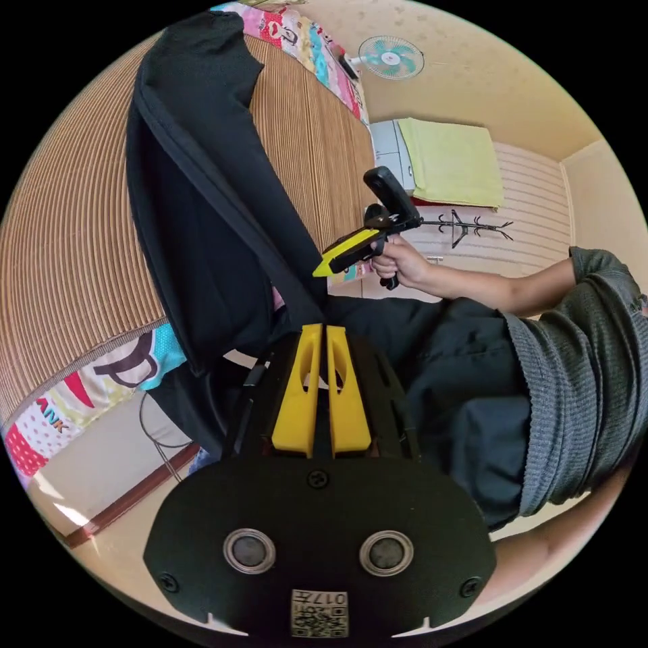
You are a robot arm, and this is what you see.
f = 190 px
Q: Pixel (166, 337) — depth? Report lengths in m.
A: 0.250 m
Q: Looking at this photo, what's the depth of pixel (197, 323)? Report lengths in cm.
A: 30.0 cm
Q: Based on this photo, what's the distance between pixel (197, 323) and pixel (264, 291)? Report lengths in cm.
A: 17.1 cm
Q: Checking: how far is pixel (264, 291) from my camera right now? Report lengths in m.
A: 0.422 m
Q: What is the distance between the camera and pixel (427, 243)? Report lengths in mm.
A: 2128 mm
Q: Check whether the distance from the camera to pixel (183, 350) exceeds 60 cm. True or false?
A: false
